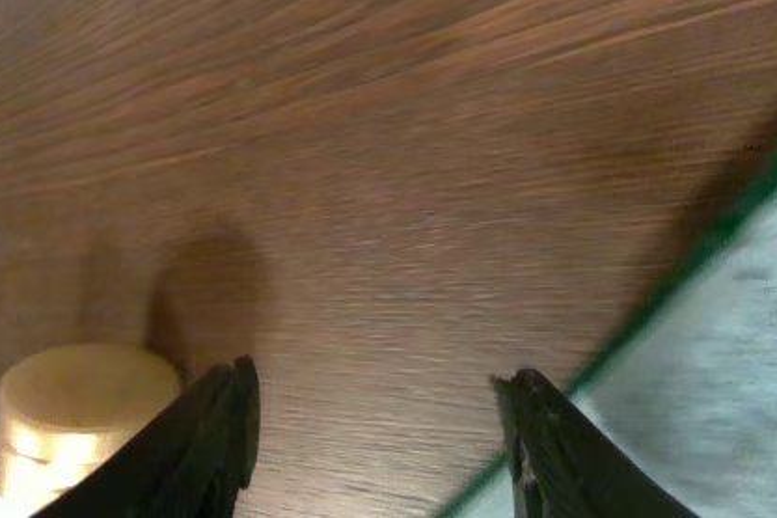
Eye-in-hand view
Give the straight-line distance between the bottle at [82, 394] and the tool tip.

The bottle at [82, 394] is 10.4cm away.

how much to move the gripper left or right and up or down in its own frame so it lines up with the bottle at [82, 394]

You'd move 7.7cm left and 4.8cm down.

